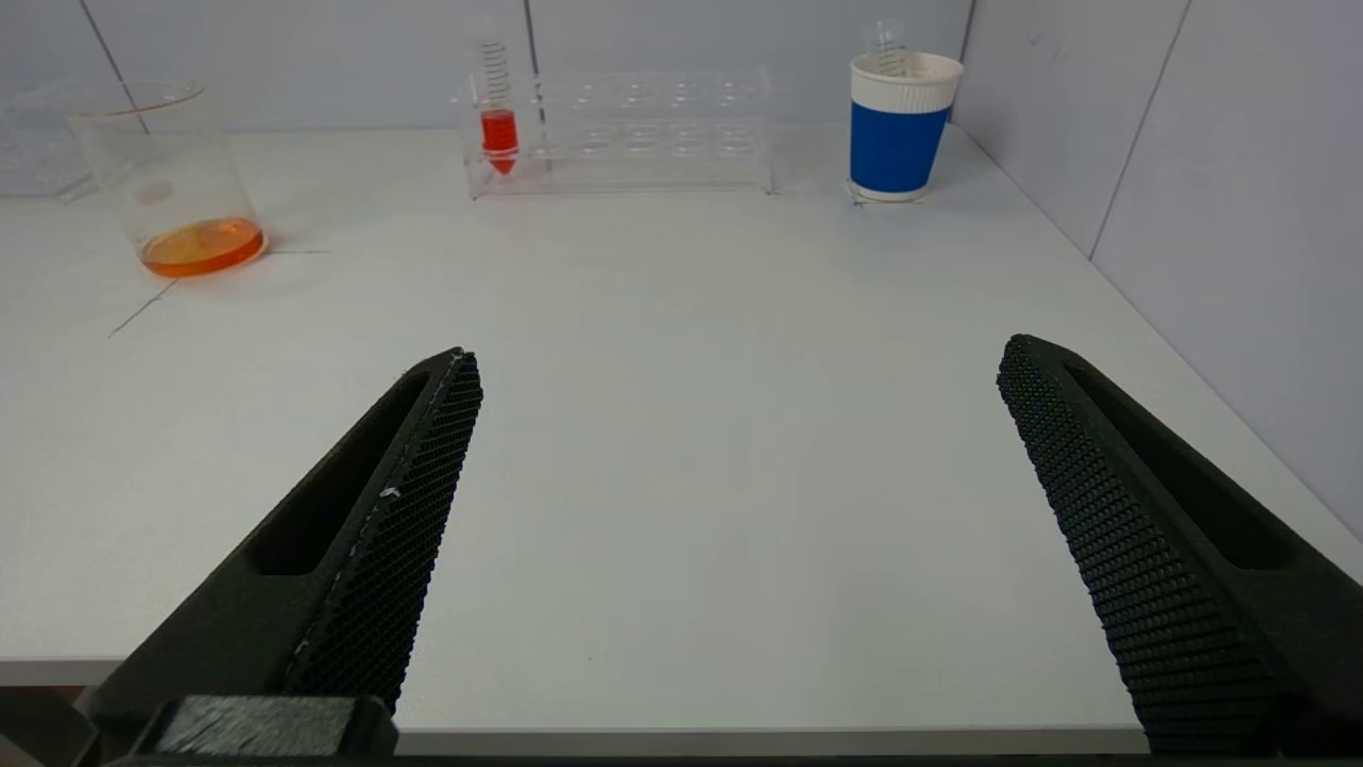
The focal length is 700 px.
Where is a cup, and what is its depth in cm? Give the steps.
Location: (901, 102)
Opposite edges: (905, 201), (906, 53)
Span in pixels = sqrt((906 - 905)**2 + (201 - 53)**2) = 148 px
Actual span ~ 10.7 cm
Depth = focal length * actual span / span in pixels = 700 * 10.7 / 148 = 50.6 cm
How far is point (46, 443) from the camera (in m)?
0.324
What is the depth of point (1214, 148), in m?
0.333
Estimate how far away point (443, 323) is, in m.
0.401
